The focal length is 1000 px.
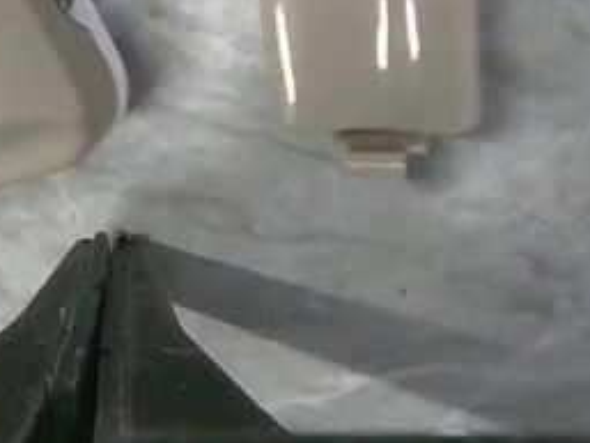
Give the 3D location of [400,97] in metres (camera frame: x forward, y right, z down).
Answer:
(0.114, 0.011, -0.014)

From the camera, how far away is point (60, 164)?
12.5 centimetres

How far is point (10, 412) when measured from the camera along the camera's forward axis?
82 millimetres

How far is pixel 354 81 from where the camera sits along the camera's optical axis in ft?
0.38

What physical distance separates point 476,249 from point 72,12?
0.194 feet

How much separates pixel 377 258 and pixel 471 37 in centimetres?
3.8

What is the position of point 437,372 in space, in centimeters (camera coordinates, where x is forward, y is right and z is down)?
(14.5, 1.9, 2.1)

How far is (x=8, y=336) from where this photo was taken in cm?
10.2

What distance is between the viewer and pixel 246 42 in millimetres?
125

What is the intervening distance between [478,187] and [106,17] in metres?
0.05

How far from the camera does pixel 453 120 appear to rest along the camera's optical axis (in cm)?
11.2

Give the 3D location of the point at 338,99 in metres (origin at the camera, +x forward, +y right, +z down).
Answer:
(0.116, 0.005, -0.014)

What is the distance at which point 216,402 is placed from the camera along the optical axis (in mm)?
86

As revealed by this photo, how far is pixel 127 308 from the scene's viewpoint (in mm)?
111

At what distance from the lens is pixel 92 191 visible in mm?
146
